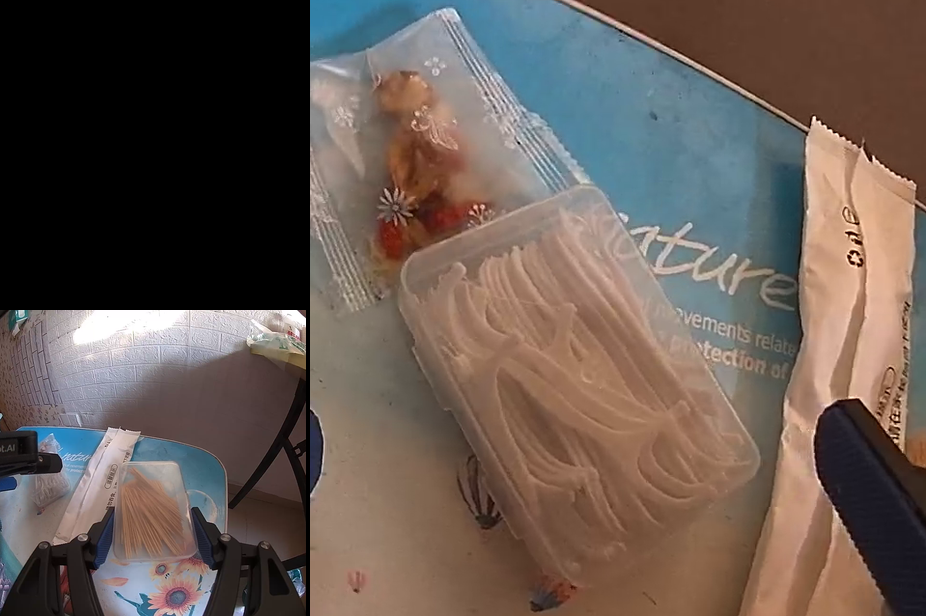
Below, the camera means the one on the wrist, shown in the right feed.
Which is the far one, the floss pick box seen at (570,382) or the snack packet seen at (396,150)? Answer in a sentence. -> It's the snack packet.
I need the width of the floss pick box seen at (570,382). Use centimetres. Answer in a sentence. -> My estimate is 5.4 cm.
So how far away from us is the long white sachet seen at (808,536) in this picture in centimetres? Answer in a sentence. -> Its depth is about 12.9 cm.
